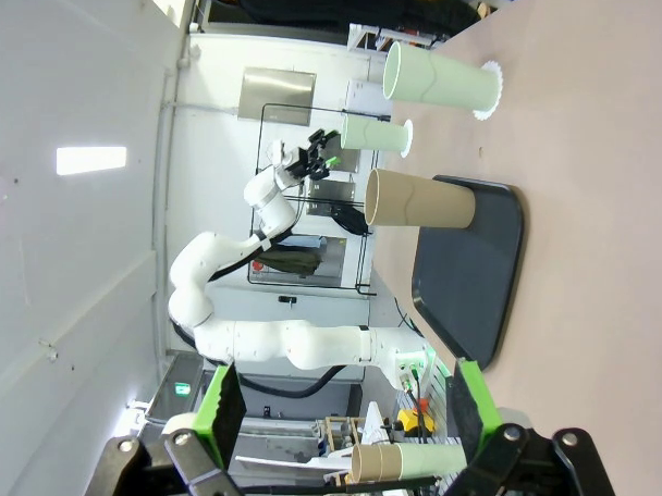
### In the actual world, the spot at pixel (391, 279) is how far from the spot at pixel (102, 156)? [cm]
273.3 cm.

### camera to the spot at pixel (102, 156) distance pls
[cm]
270.9 cm.

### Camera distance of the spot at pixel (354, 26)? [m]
3.073 m.

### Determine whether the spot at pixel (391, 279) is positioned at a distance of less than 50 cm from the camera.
No.

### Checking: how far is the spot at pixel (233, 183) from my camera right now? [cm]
424.3 cm.

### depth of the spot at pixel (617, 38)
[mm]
270 mm.

